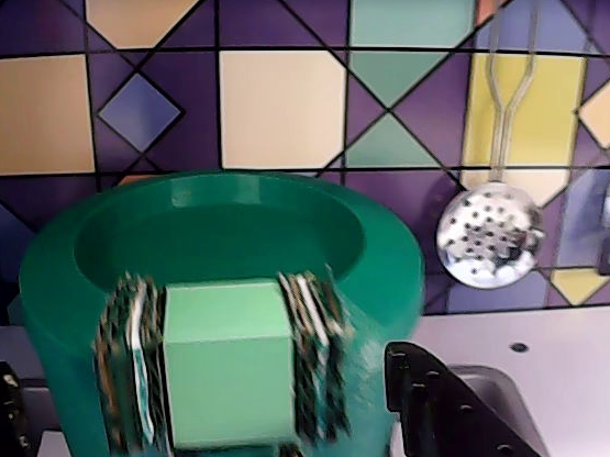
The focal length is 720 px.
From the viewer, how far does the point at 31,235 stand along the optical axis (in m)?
0.327

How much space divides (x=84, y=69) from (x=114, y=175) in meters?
0.048

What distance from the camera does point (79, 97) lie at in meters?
0.301

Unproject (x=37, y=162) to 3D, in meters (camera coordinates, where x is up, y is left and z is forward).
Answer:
(0.029, 0.117, 0.312)

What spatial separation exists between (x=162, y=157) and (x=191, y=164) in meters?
0.013

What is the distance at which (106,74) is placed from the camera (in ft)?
0.980

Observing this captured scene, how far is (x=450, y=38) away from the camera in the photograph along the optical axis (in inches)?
12.16

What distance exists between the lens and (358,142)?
0.323 metres

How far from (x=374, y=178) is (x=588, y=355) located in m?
0.139

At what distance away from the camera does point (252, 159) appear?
1.052ft

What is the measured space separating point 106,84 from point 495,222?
18.5cm

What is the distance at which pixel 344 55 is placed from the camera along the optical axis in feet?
1.005

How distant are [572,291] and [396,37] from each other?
0.567ft

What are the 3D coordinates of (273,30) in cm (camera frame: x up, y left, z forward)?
(8.3, 1.3, 29.8)

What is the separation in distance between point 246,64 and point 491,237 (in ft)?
0.454

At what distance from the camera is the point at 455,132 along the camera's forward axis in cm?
32.7

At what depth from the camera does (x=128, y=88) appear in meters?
0.302

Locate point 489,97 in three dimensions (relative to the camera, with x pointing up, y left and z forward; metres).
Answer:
(0.059, -0.083, 0.321)
